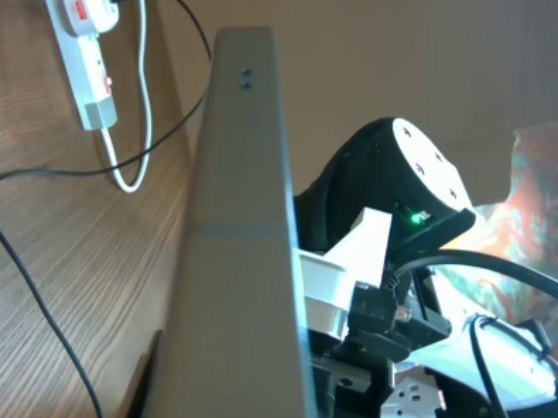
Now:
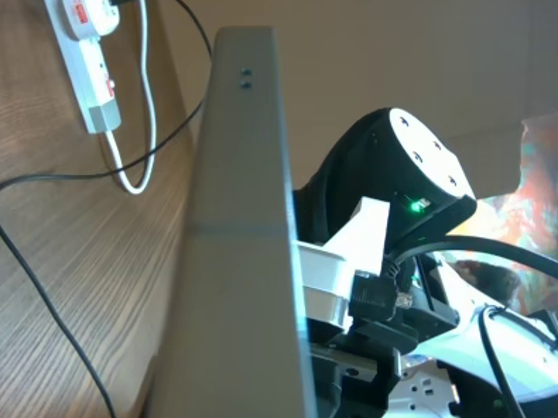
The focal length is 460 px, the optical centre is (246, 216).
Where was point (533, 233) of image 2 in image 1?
[521, 243]
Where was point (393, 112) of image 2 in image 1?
[396, 122]
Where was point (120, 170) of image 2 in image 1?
[115, 167]
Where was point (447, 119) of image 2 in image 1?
[440, 127]
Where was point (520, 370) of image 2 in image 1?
[508, 379]
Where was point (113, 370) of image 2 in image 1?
[101, 369]
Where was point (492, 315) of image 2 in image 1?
[483, 325]
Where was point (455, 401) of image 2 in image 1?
[441, 408]
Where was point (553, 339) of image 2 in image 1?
[540, 349]
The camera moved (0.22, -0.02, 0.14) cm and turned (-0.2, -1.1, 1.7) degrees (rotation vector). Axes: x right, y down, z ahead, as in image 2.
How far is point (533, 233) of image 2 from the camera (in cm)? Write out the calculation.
Same point in image 1: (521, 243)
Lens distortion: small
Without the rotation = (521, 243) rotated by (0.2, 1.1, -1.7) degrees = (534, 233)
Shift in x = 534 - 533 = 1 px, too small to triangulate
Depth: about 258.4 cm
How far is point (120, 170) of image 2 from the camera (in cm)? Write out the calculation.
Same point in image 1: (115, 167)
Lens distortion: small
Without the rotation = (115, 167) rotated by (0.2, 1.1, -1.7) degrees = (123, 169)
Shift in x = 123 - 120 = 3 px, too small to triangulate
Depth: about 56.7 cm
